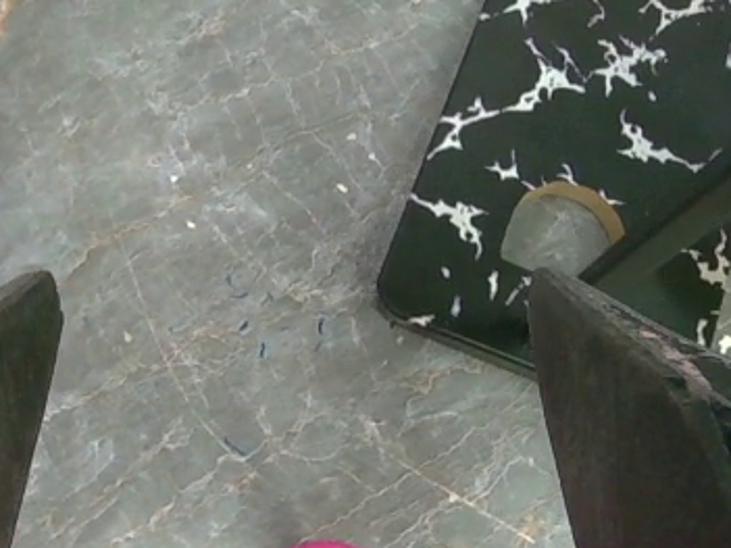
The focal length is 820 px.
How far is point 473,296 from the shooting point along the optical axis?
353mm

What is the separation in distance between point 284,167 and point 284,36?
0.231ft

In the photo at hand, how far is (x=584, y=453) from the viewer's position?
0.126m

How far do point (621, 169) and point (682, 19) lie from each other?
85 mm

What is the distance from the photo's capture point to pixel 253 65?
15.46 inches

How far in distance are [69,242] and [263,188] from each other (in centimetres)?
9.3

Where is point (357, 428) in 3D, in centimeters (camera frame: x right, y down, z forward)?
(-0.4, 6.5, 35.7)

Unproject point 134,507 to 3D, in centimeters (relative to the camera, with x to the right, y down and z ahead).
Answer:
(-9.7, 9.7, 34.4)

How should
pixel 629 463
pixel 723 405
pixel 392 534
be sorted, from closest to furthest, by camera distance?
1. pixel 723 405
2. pixel 629 463
3. pixel 392 534

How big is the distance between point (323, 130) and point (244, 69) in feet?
0.167

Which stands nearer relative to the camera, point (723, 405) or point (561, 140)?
point (723, 405)

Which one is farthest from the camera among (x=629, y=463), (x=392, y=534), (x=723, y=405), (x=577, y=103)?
(x=577, y=103)

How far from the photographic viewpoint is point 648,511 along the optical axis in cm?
10.4

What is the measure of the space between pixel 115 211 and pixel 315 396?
12.6 cm

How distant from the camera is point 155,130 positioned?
1.255 feet

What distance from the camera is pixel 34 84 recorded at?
0.384m

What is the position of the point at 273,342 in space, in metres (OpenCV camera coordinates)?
(-0.041, 0.030, 0.363)

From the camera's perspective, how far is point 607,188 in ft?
1.203

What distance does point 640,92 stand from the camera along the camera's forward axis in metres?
0.378

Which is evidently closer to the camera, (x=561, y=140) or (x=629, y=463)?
(x=629, y=463)

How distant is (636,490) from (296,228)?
0.919 ft

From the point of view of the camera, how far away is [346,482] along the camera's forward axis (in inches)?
13.85

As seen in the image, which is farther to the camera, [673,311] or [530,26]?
[530,26]
